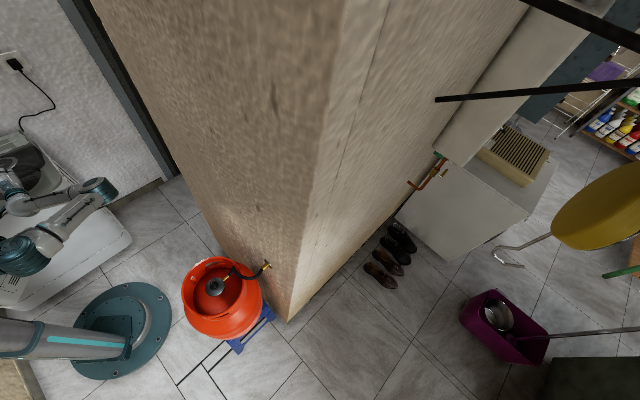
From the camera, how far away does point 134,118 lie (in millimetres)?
1665

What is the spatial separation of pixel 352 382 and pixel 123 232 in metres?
1.816

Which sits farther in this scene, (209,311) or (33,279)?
(33,279)

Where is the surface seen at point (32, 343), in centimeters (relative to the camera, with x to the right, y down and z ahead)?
(-101.8, 50.8, 91.0)

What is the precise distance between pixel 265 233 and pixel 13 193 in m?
1.090

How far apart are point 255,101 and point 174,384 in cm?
183.8

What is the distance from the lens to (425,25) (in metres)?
0.290

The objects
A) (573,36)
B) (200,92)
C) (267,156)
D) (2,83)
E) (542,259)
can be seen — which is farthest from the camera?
(542,259)

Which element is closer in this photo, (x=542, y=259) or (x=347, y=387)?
(x=347, y=387)

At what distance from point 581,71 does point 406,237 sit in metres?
1.441

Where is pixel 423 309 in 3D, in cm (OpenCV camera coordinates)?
(77.1, 81.5, 191.5)

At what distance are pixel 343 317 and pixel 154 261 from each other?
140.7cm

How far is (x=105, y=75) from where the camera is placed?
140.1 centimetres

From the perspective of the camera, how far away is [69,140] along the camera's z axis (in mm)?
1482

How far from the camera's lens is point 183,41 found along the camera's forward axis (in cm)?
39.2

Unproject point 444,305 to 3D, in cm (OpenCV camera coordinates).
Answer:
(94.5, 80.1, 195.2)

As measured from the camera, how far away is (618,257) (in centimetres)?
240.4

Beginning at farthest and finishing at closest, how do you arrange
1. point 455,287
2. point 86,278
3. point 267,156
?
point 455,287
point 86,278
point 267,156

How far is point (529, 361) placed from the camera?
1.587m

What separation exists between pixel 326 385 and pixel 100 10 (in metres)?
1.959

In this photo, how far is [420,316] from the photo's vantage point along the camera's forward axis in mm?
1886

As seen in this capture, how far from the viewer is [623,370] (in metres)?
1.421

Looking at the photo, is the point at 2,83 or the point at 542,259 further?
the point at 542,259
